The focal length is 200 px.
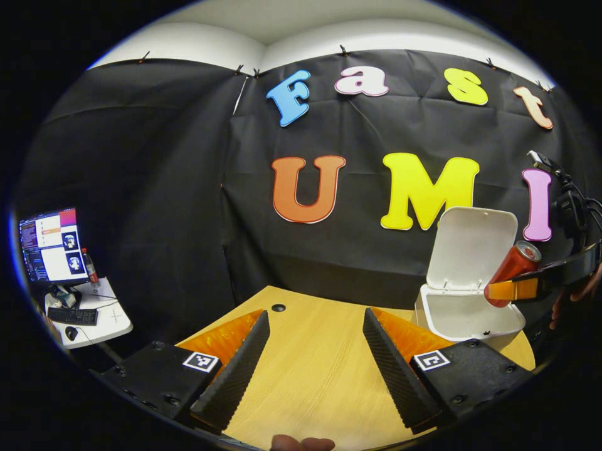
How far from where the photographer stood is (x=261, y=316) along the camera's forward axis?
5.06 inches

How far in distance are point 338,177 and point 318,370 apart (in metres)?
0.673

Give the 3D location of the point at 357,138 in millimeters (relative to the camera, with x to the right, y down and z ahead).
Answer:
(192, -350, 622)

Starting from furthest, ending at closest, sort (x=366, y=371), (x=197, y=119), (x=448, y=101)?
(x=197, y=119)
(x=448, y=101)
(x=366, y=371)

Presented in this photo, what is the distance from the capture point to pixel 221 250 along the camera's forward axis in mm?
851

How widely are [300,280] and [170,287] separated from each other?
545 millimetres

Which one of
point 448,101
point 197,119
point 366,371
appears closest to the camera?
point 366,371

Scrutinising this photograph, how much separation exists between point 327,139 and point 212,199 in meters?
0.544

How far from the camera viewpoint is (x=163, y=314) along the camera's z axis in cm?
60.6

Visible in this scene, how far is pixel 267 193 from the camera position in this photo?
2.569ft

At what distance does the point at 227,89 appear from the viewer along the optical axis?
0.732m

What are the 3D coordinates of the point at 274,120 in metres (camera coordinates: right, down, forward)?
(-0.121, -0.494, 0.727)

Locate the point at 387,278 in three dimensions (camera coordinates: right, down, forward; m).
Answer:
(0.309, 0.219, 0.655)

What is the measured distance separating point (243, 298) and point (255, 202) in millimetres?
541

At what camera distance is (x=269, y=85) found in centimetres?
70.9

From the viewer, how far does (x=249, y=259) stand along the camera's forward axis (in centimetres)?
86.3

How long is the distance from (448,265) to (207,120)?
1.023 meters

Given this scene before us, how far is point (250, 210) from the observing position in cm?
81.7

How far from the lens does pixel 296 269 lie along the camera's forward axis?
790mm

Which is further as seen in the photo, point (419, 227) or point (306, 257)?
point (306, 257)

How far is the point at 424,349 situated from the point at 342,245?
638 mm

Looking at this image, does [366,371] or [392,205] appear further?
[392,205]
